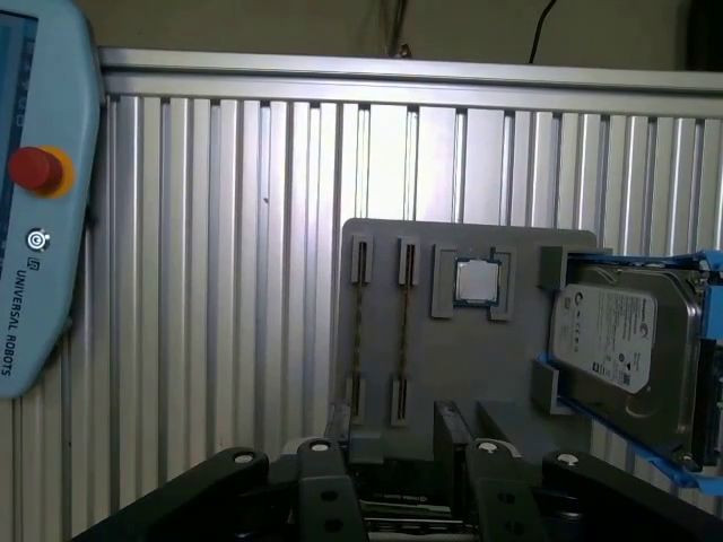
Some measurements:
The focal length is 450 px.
what's the real distance the spot at pixel (676, 322) to the spot at pixel (429, 142)
Measure in millimetres. Just the number. 215
please estimate depth for the spot at pixel (429, 142)
Measure in millimetres. Just the number. 359
Does the spot at pixel (111, 177) appear closer to the camera than the spot at pixel (676, 322) in this picture? No.
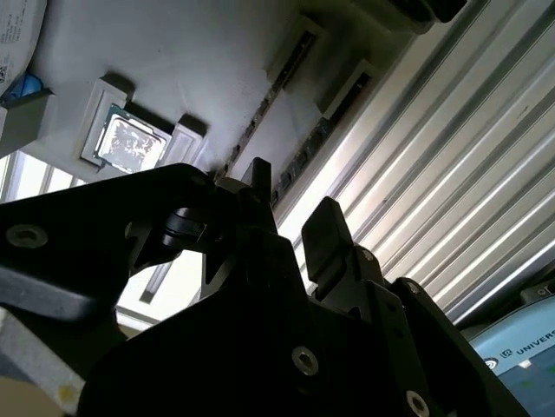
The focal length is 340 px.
what's the real distance the spot at pixel (450, 198) to the spot at pixel (323, 24)
Measure in millimetres. Just the number. 152
please estimate depth for the spot at pixel (156, 287)
Measure in millimetres. Just the number. 287
Does the spot at pixel (450, 198) appear closer to the camera than the spot at pixel (323, 24) in this picture? No.
